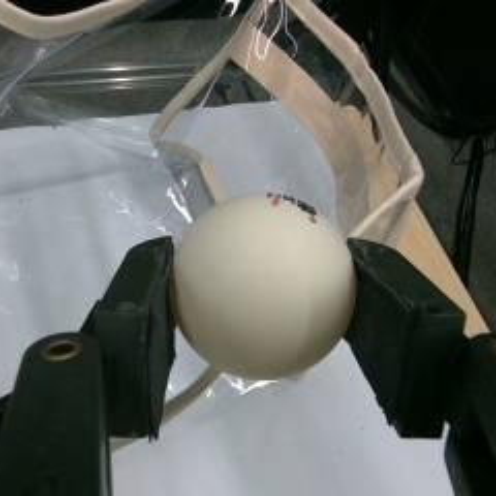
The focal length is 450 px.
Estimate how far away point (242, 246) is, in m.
0.084
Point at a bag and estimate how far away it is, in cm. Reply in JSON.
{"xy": [48, 156], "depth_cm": 37.4}
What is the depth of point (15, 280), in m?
0.327
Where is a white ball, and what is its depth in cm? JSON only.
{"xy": [263, 282], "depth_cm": 8.2}
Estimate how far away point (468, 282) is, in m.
1.240
